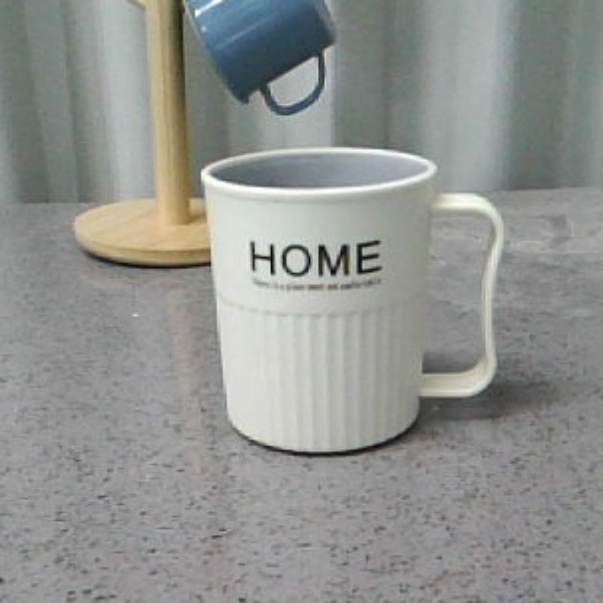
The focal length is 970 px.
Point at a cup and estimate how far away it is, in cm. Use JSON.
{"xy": [317, 229], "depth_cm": 30.0}
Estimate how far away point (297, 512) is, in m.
0.311
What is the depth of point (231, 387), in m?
0.355
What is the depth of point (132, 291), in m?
0.551
